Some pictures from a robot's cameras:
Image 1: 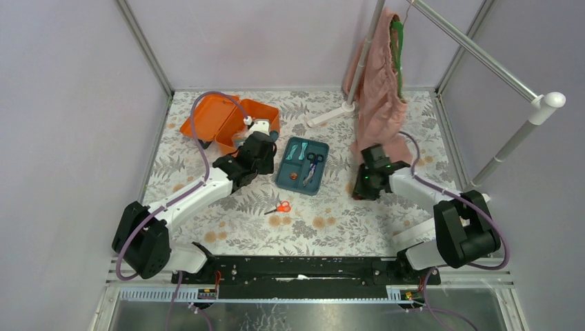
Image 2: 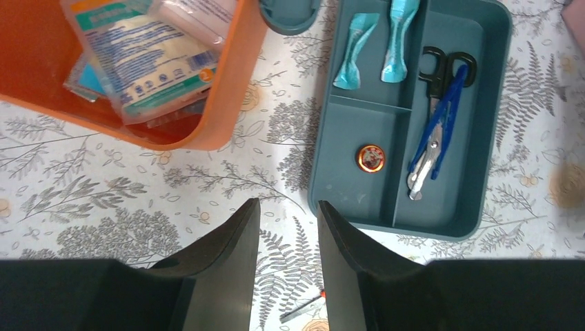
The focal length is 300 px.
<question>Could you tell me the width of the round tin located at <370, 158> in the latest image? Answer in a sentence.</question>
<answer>For the round tin located at <370, 158> in the latest image, the width is 2.6 cm.</answer>
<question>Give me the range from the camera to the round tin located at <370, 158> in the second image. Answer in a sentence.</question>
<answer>In camera coordinates, the round tin located at <370, 158> in the second image has a depth of 27.2 cm.</answer>
